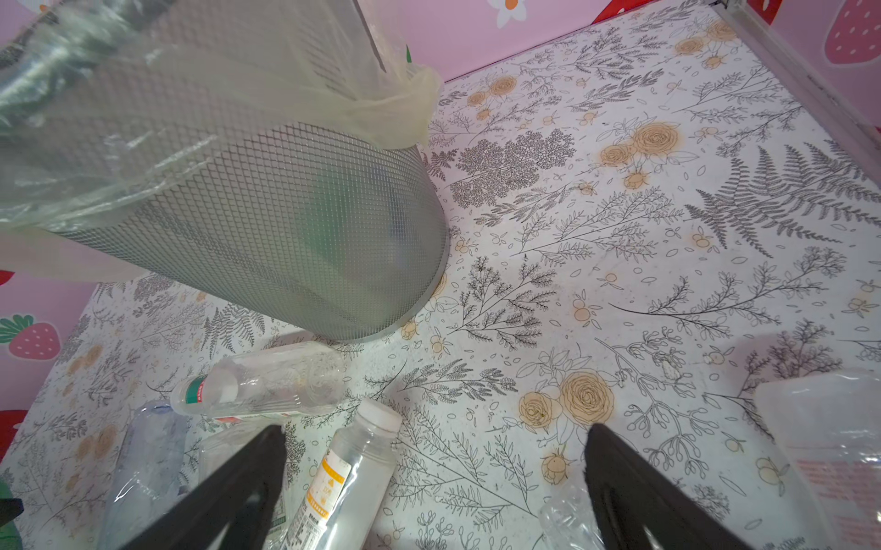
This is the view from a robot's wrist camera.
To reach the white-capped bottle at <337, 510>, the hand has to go left.
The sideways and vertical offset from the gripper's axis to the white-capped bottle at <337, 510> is 74 mm to the left and 167 mm down.
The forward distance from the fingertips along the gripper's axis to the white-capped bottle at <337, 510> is 69 mm.
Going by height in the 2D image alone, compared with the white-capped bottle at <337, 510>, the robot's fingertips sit higher.
